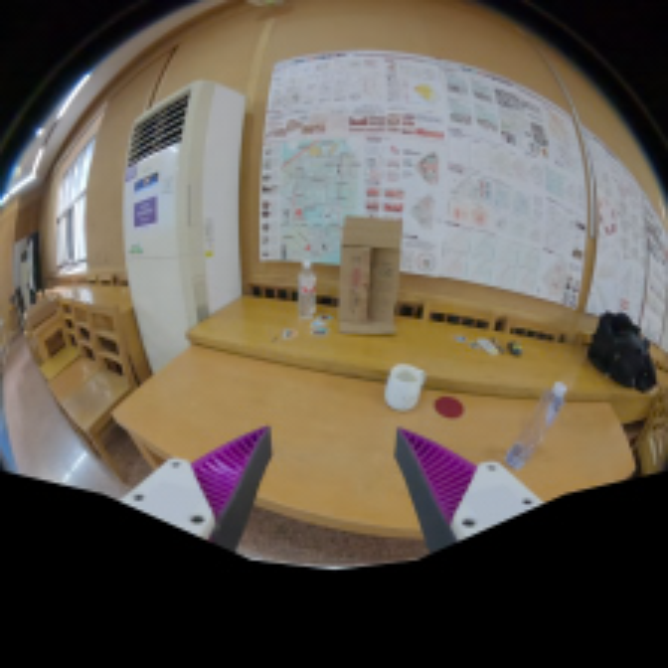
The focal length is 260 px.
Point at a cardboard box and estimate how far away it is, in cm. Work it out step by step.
Location: (371, 272)
Endpoints: (341, 275), (398, 275)
Apparent size = 398 − 341 = 57 px
Actual size ≈ 21.6 cm
Distance = focal length × actual size / apparent size = 260 × 21.6 / 57 = 98.5 cm
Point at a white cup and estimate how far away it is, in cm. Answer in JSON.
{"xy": [407, 386], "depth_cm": 60.6}
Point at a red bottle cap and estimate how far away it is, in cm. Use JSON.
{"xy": [451, 407], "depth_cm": 66.1}
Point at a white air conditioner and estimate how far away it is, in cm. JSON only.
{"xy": [171, 210], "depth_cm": 74.4}
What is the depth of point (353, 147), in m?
0.91
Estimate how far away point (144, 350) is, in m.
1.18
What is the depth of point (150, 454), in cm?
55.5
